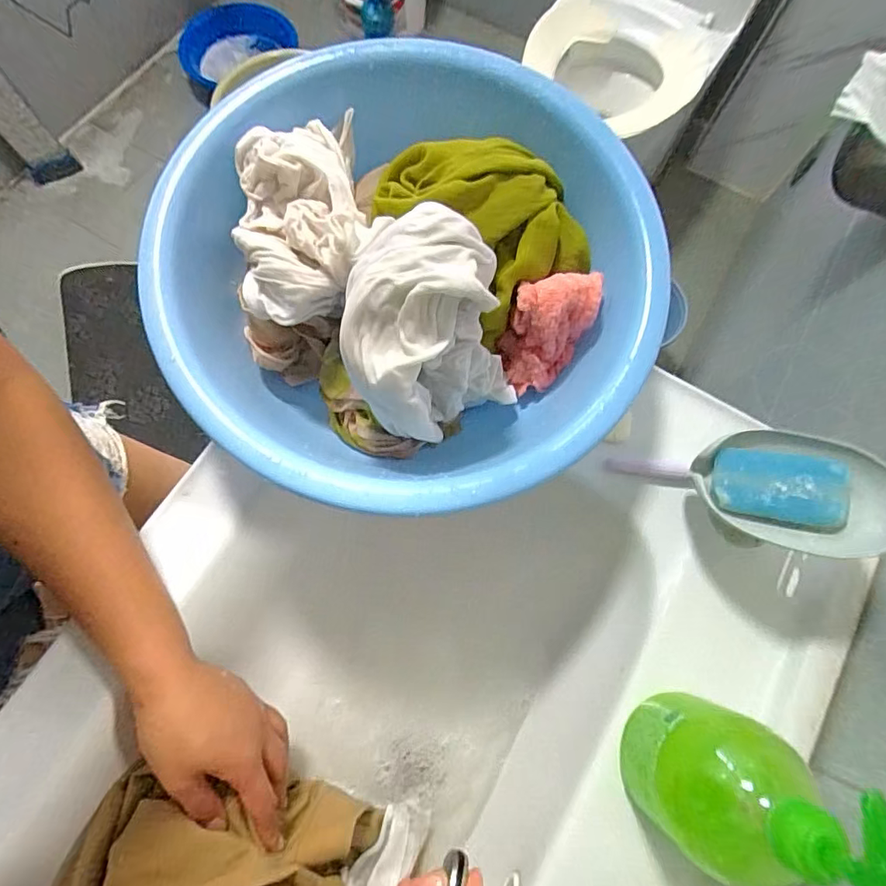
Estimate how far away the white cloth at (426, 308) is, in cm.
32.8
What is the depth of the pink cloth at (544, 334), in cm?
37.3
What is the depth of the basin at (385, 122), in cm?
35.4
